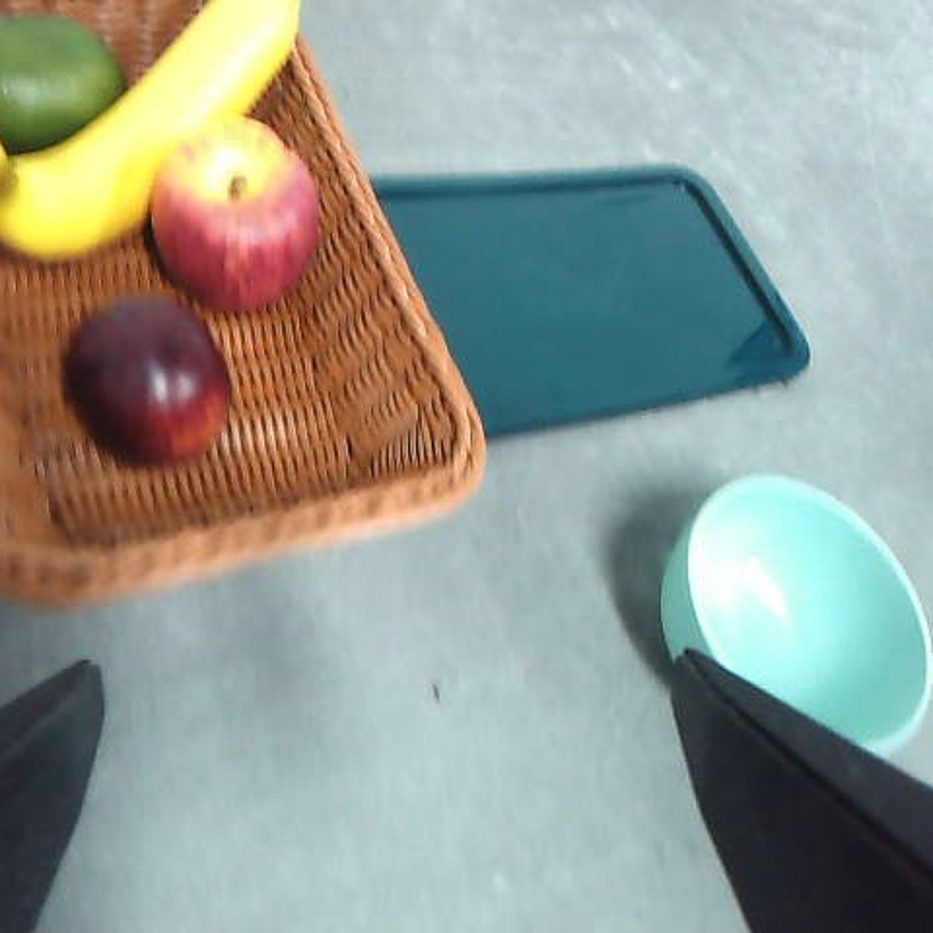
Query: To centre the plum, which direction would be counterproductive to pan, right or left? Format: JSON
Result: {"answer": "right"}
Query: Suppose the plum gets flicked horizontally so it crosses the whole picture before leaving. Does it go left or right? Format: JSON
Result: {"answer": "right"}
